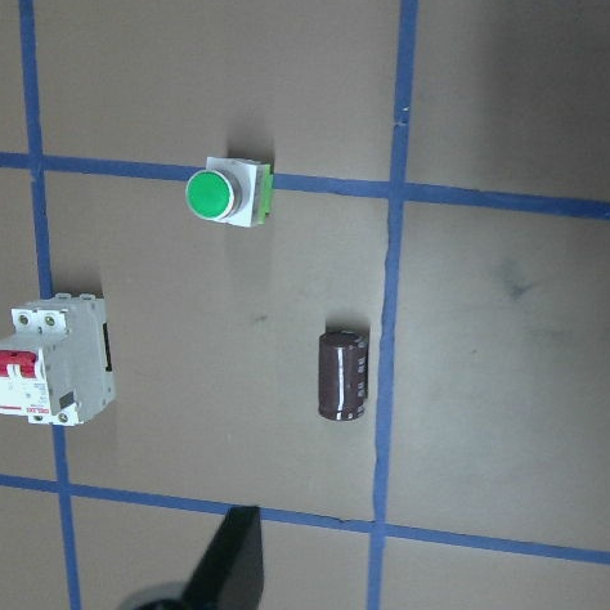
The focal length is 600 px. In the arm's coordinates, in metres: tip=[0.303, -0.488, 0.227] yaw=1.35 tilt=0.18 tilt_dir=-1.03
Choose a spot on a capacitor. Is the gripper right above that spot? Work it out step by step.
Capacitor: at (344, 349)
Going straight down, the gripper lands at: (457, 312)
Offset right in the picture ≈ -0.068 m
Offset up in the picture ≈ -0.017 m
Picture right, in the arm's axes = (cos(yaw), sin(yaw)) = (cos(1.35), sin(1.35)) = (0.219, 0.976)
Picture up, in the arm's axes = (-sin(yaw), cos(yaw)) = (-0.976, 0.219)
Move = offset right × picture right + offset up × picture up = -0.068 × (0.219, 0.976) + (-0.017) × (-0.976, 0.219) = (0.002, -0.070) m
Target = tip + move = (0.303, -0.488) + (0.002, -0.070) = (0.305, -0.558) m
Distance to move = √(0.002² + (-0.070)²) = 0.070 m
Lined up (within 0.02 m)? 0.070 ≥ 0.02, so no
